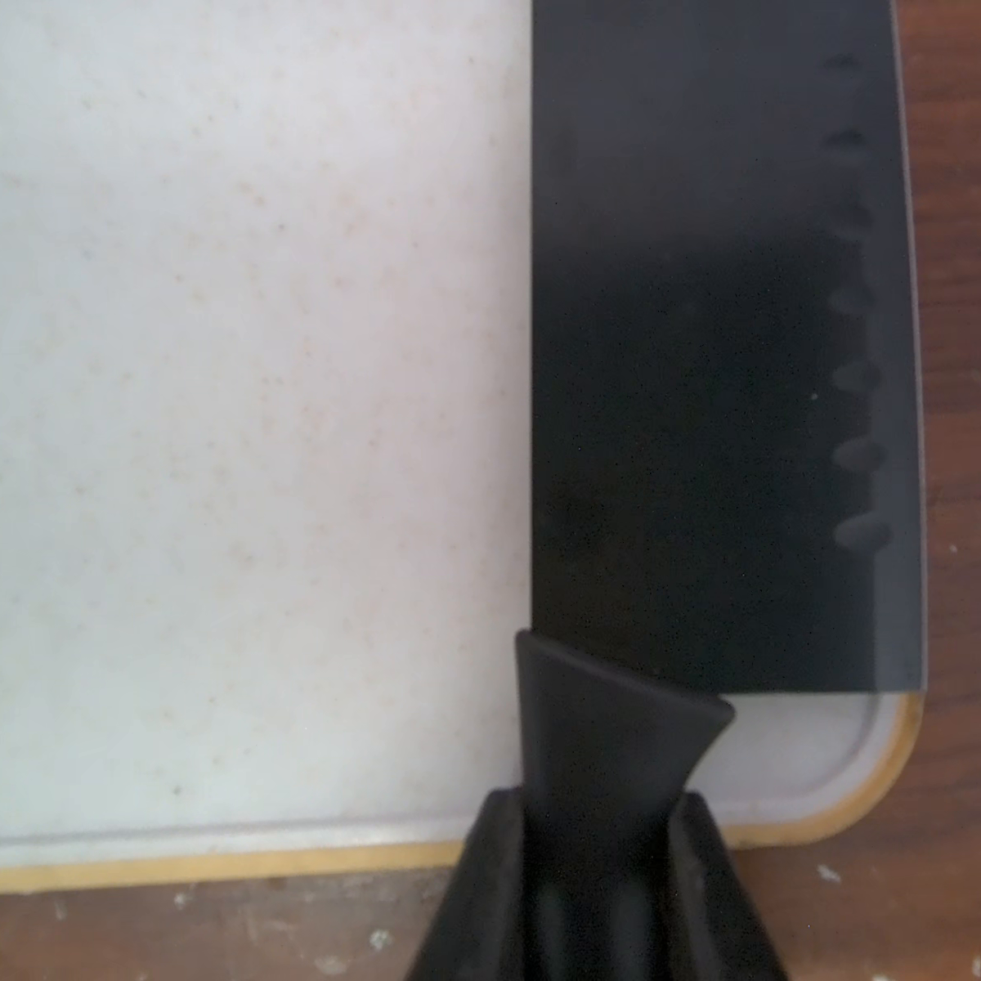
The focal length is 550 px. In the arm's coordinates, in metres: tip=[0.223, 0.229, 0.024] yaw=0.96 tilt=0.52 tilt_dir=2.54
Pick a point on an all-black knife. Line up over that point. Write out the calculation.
All-black knife: at (702, 382)
Spot straight below the gripper: (571, 805)
Offset right in the image ≈ 0.023 m
Offset up in the image ≈ 0.068 m
Image right, in the arm's axes = (cos(yaw), sin(yaw)) = (cos(0.96), sin(0.96)) = (0.574, 0.819)
Image up, in the arm's axes = (-sin(yaw), cos(yaw)) = (-0.819, 0.574)
Move = offset right × image right + offset up × image up = 0.023 × (0.574, 0.819) + 0.068 × (-0.819, 0.574) = (-0.042, 0.058) m
Goal = tip + move = (0.223, 0.229) + (-0.042, 0.058) = (0.181, 0.287) m
Distance to move = √((-0.042)² + 0.058²) = 0.072 m
Already lined up (within 0.02 m)? 0.072 ≥ 0.02, so no
